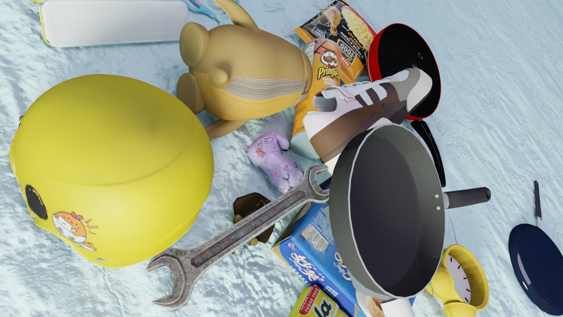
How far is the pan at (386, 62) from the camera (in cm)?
85.6
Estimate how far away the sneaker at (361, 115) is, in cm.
63.5
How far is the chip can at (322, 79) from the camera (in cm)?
71.0
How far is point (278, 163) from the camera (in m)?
0.611
